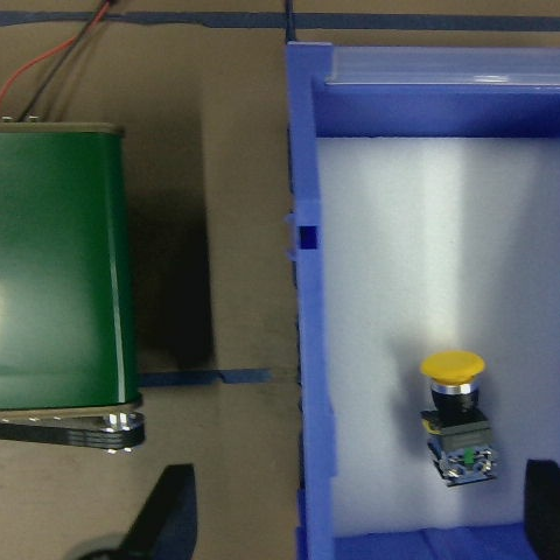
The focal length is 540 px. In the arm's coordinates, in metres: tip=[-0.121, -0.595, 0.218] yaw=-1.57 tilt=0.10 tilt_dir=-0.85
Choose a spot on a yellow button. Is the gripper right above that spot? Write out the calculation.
Yellow button: at (456, 366)
Going straight down, the gripper lands at: (329, 399)
Error right in the picture ≈ 0.086 m
Error up in the picture ≈ -0.005 m (as if seen from straight overhead; perspective puts the point's pixel above the landing spot)
Picture right, in the arm's axes = (cos(yaw), sin(yaw)) = (cos(-1.57), sin(-1.57)) = (0.001, -1.000)
Picture up, in the arm's axes = (-sin(yaw), cos(yaw)) = (1.000, 0.001)
Move = error right × picture right + error up × picture up = 0.086 × (0.001, -1.000) + (-0.005) × (1.000, 0.001) = (-0.005, -0.086) m
Goal = tip + move = (-0.121, -0.595) + (-0.005, -0.086) = (-0.126, -0.681) m
Length of the move = √((-0.005)² + (-0.086)²) = 0.086 m
Lined up (within 0.02 m)? 0.086 ≥ 0.02, so no
